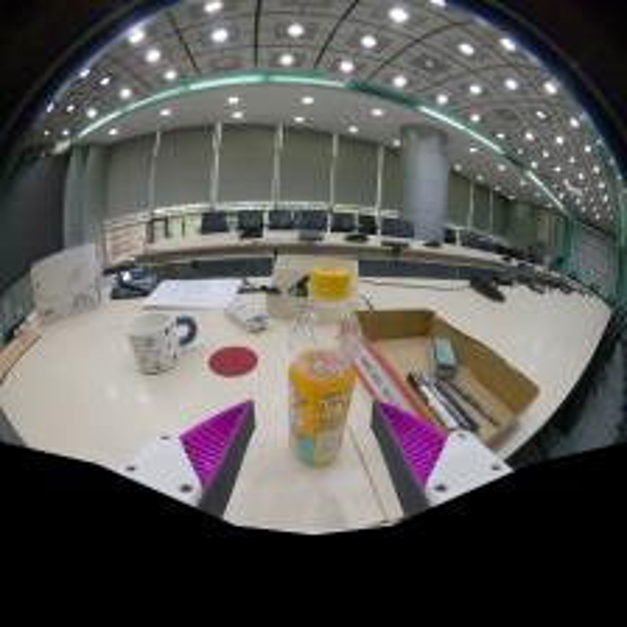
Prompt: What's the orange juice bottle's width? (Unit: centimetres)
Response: 4.6

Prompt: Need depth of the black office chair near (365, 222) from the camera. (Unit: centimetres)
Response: 566.8

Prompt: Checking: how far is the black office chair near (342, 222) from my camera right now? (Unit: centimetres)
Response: 533.6

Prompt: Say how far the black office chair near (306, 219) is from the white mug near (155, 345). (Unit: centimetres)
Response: 488.3

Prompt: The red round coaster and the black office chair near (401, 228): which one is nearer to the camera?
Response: red round coaster

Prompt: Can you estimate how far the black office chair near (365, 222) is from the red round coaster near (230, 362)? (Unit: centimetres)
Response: 591.8

